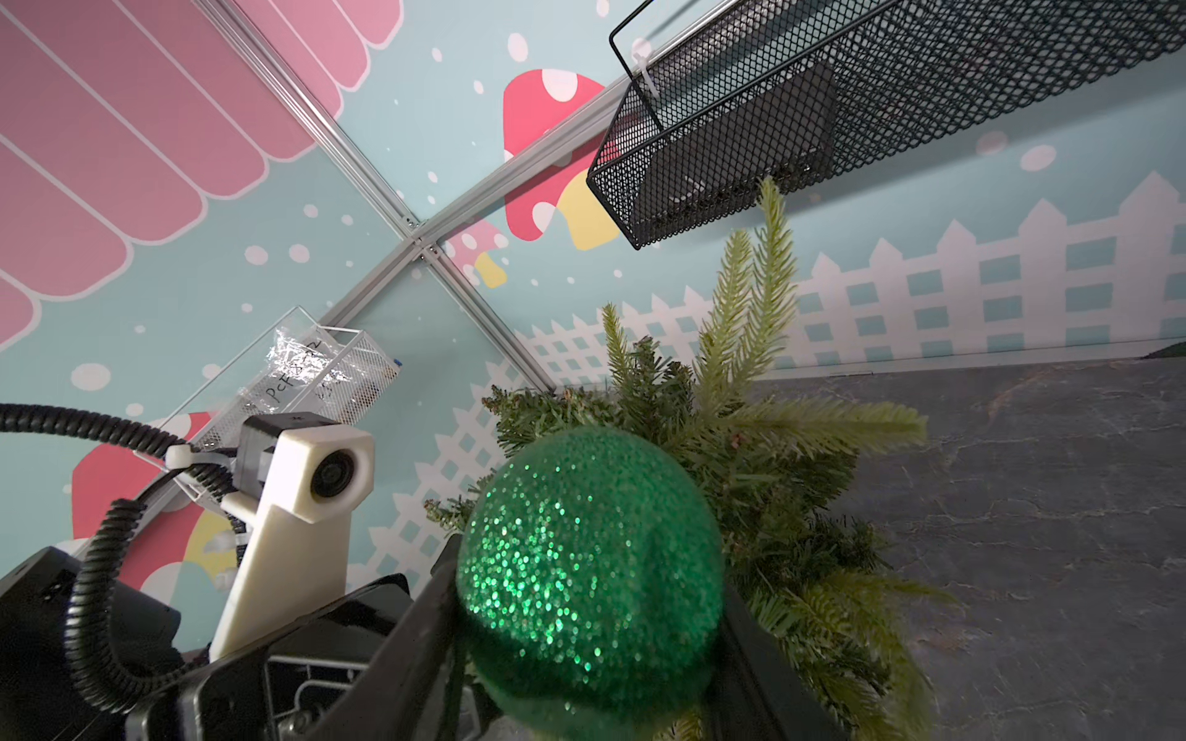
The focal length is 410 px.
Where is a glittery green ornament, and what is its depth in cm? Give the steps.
Pixel: (590, 567)
Endpoints: (457, 583), (723, 583)
Size in pixels = 723 - 457 = 266 px
Real size ≈ 4.9 cm
Depth = focal length · real size / size in pixels = 410 · 4.9 / 266 = 7.6 cm
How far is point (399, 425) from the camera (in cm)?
77.1
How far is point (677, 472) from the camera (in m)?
0.083
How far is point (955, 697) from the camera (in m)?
0.318
